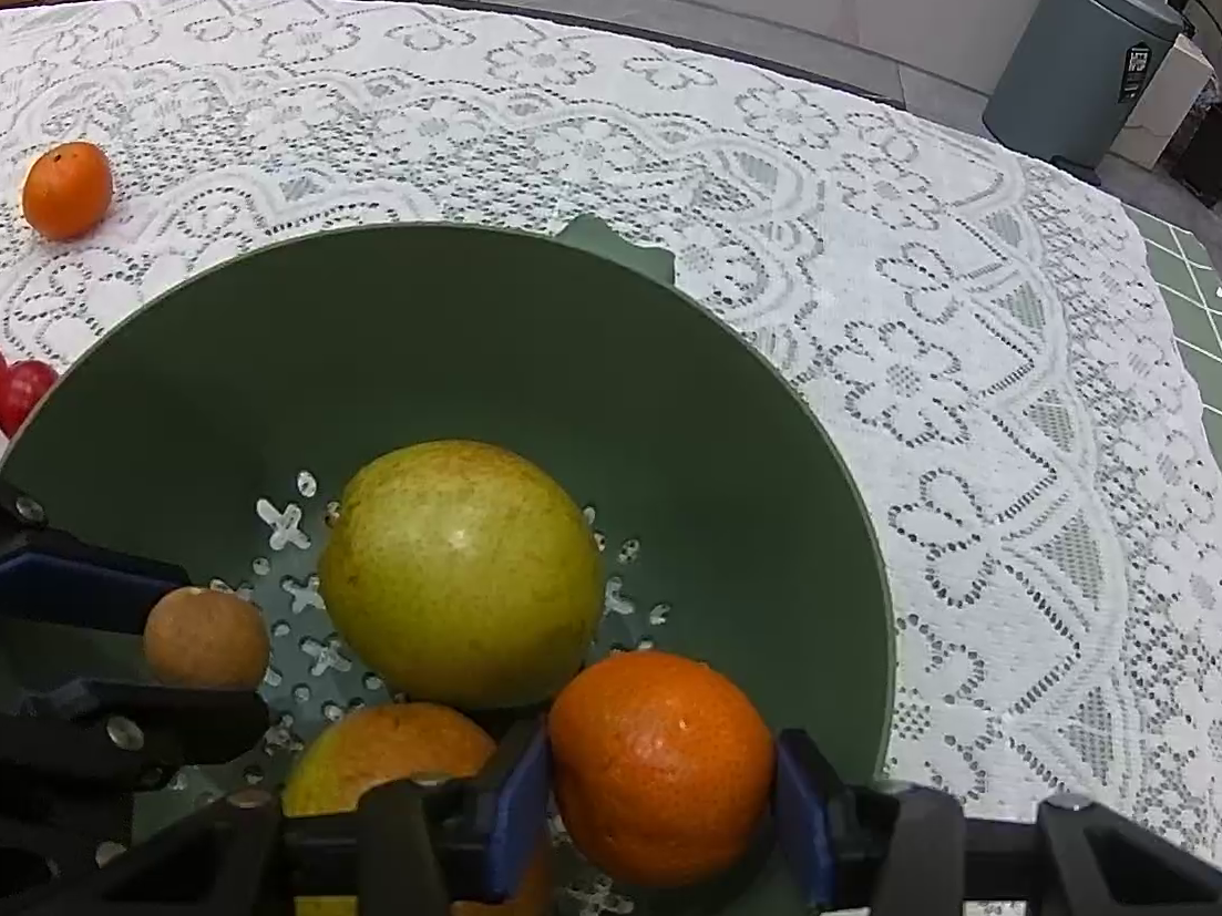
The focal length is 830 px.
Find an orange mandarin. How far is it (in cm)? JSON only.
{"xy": [660, 758], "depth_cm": 13.0}
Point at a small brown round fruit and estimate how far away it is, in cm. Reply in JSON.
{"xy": [205, 635], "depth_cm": 14.8}
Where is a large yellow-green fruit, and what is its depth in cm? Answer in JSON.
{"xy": [460, 570], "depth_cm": 17.3}
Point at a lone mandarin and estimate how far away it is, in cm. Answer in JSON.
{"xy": [67, 191], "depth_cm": 25.2}
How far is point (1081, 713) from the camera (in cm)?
25.2
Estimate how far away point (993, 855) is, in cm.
8.3
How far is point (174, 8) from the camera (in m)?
0.389
